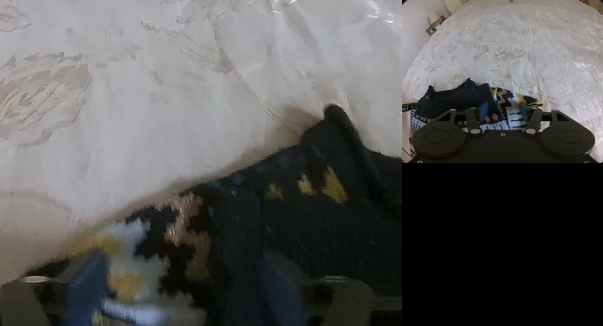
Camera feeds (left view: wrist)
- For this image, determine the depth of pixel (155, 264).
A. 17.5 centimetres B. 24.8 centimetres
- A
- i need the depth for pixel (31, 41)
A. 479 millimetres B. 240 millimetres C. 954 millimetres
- B
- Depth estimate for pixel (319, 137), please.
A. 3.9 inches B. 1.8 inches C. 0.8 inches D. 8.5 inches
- D
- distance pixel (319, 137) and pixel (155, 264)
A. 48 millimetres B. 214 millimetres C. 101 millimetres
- C
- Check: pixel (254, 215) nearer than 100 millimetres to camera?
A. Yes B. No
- B
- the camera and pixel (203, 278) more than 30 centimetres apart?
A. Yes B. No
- B
